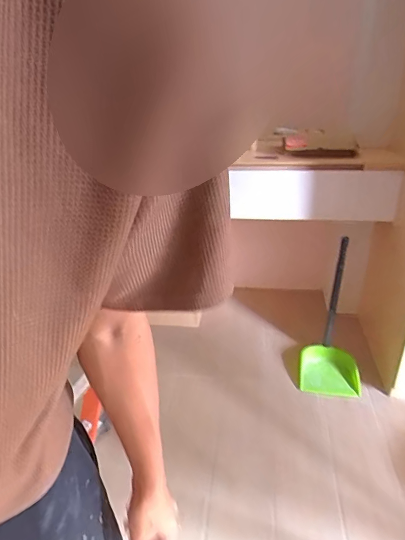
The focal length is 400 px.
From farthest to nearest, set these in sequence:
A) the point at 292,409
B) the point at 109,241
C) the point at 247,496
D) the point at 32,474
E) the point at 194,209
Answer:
the point at 292,409, the point at 247,496, the point at 32,474, the point at 194,209, the point at 109,241

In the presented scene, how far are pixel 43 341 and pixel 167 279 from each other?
0.340ft

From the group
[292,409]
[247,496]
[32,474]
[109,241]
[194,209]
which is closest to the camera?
[109,241]

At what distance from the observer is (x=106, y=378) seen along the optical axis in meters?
0.392

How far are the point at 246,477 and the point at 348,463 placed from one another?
32.6 cm

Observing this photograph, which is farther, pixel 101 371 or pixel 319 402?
pixel 319 402

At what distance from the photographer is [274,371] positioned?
164.8cm

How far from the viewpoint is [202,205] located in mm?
264

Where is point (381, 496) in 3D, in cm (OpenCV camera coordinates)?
(51.8, 65.6, 114.8)

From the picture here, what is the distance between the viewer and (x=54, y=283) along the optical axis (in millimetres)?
208

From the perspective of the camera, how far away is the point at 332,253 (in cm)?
152.7

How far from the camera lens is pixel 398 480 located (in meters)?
1.221

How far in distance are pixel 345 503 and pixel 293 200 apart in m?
1.076

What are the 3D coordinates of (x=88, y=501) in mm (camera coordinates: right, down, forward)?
(-131, 268, 459)

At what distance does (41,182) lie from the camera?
7.19 inches

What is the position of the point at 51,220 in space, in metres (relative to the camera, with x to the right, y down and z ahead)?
(-0.074, -0.024, 0.193)

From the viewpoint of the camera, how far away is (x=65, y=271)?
20.7 centimetres

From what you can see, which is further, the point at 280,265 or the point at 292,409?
the point at 280,265

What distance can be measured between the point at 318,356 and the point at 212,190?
1525 millimetres

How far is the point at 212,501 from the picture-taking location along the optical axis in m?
1.233

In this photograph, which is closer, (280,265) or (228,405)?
(228,405)

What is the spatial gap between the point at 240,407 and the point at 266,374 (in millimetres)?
197

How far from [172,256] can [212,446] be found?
4.312 feet
